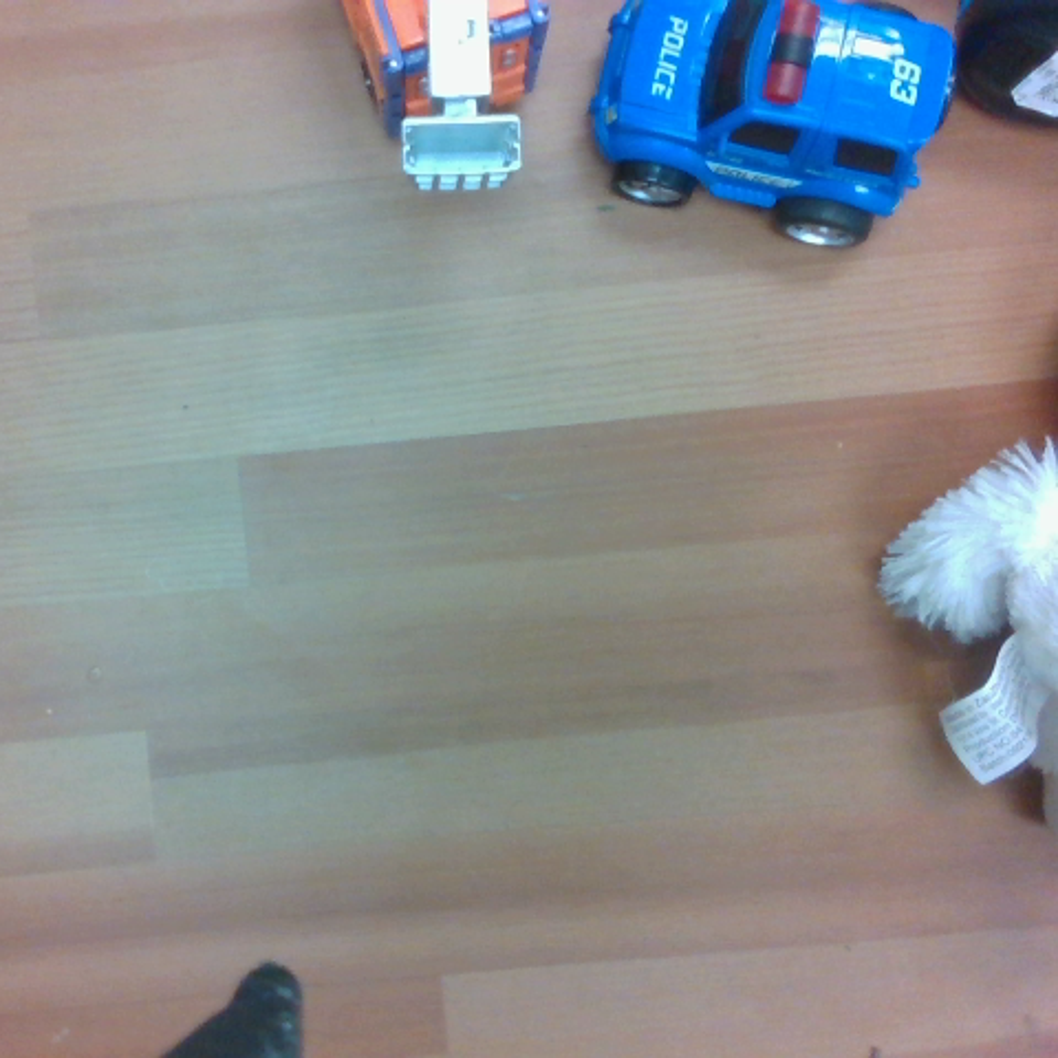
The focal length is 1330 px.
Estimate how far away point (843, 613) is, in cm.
43.6
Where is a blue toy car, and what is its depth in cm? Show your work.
Pixel: (801, 109)
Edges: (605, 64), (926, 142)
Size in the image = sqrt((926 - 605)^2 + (142 - 64)^2) = 330 px
Real size: about 9.8 cm
Distance from the camera = focal length * real size / size in the image = 1330 * 9.8 / 330 = 39.5 cm
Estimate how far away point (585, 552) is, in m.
0.44
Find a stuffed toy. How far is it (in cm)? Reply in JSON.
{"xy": [973, 567], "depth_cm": 40.9}
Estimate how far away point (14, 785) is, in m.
0.44
